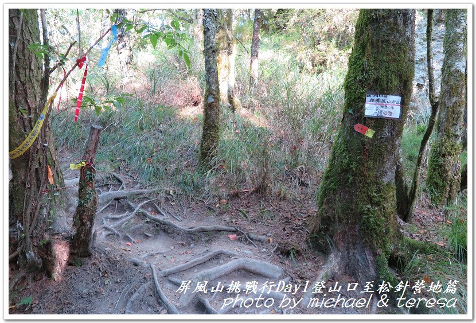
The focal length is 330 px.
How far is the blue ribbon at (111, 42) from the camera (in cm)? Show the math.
Edge pixels: (116, 24), (99, 67)
Actual size: about 35.2 cm
Size in the image = sqrt((116 - 99)^2 + (67 - 24)^2) = 46 px
Depth = focal length * actual size / size in the image = 330 * 35.2 / 46 = 252.5 cm
